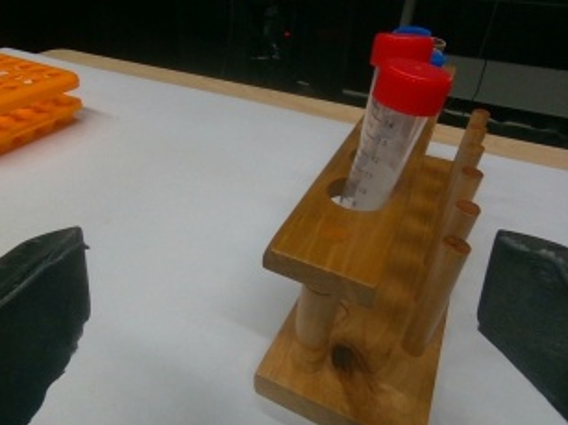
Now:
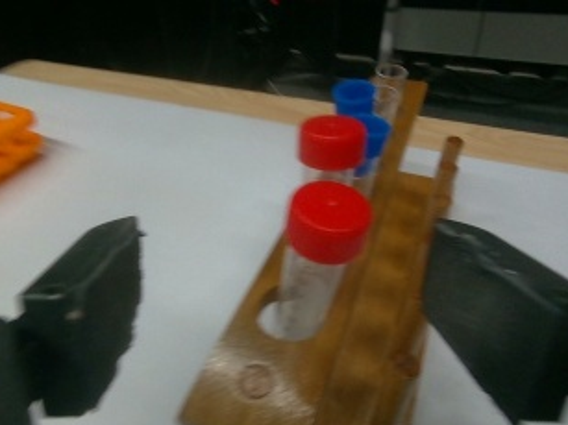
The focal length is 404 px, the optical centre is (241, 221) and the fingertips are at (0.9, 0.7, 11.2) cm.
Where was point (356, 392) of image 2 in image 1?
[391, 311]
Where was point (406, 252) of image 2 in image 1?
[431, 212]
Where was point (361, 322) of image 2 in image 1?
[393, 260]
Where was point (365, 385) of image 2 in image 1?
[398, 307]
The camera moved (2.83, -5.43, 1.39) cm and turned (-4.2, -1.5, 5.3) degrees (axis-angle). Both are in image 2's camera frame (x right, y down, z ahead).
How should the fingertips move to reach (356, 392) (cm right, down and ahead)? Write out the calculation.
Same point in image 1: (391, 311)
Lens distortion: small
Corrected for the turn = (391, 311) rotated by (4.2, 1.5, -5.3) degrees = (408, 267)
Disparity in y = 267 − 392 = -125 px
Pixels from centre = 267 − 221 = 46 px
Depth = (focal length × move down − pixels from centre × move ahead) ÷ disparity = (404 × (-5.43) − 46 × 1.39) ÷ (-125) = (-2193.72 − 63.94) ÷ (-125) = -2257.66 ÷ (-125) = 18.1 cm
Right of the camera = (x − centre x) × depth ÷ focal length = (356 − 241) × 18.1 ÷ 404 = 5.2 cm
Down from the camera = (y − centre y) × depth ÷ focal length = (392 − 221) × 18.1 ÷ 404 = 7.7 cm
Offset = (right, down, depth) − fingertips = (5.2, 7.7, 18.1) − (0.9, 0.7, 11.2) = (4.3, 7.0, 6.9) cm
If I closed now, would that point be between the fingertips? no
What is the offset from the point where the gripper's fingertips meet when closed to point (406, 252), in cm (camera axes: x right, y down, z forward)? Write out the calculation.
Same point in image 1: (431, 212)
Lens distortion: small
Corrected for the turn = (431, 212) rotated by (4.2, 1.5, -5.3) degrees = (442, 164)
Disparity in y = 164 − 252 = -88 px
Pixels from centre = 164 − 221 = -57 px
Depth = (focal length × move down − pixels from centre × move ahead) ÷ disparity = (404 × (-5.43) − (-57) × 1.39) ÷ (-88) = (-2193.72 − (-79.23)) ÷ (-88) = -2114.49 ÷ (-88) = 24.0 cm
Right of the camera = (x − centre x) × depth ÷ focal length = (406 − 241) × 24.0 ÷ 404 = 9.8 cm
Down from the camera = (y − centre y) × depth ÷ focal length = (252 − 221) × 24.0 ÷ 404 = 1.8 cm
Offset = (right, down, depth) − fingertips = (9.8, 1.8, 24.0) − (0.9, 0.7, 11.2) = (8.9, 1.1, 12.8) cm
If I closed now, would that point be between the fingertips? no
